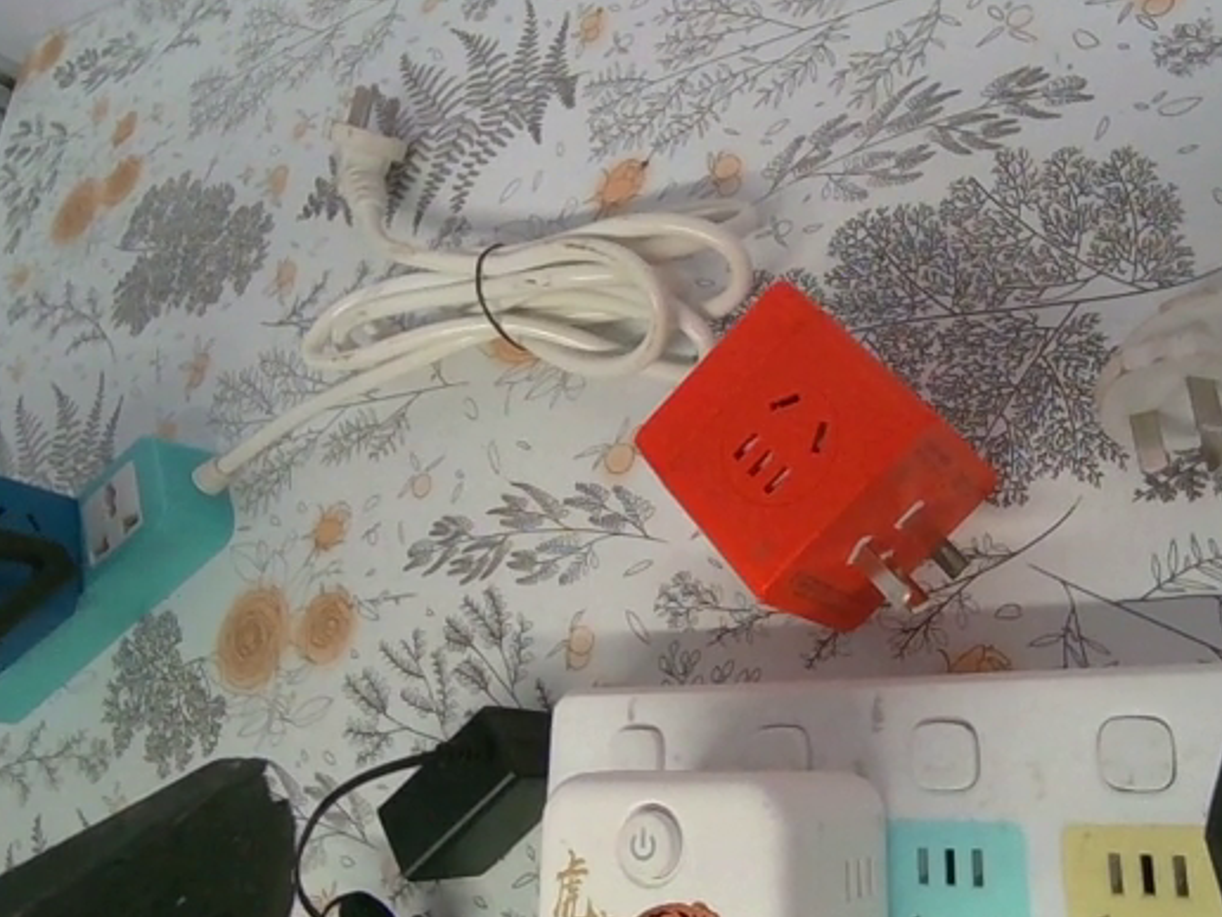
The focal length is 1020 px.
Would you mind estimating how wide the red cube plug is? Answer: about 0.08 m
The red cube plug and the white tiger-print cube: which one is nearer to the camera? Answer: the white tiger-print cube
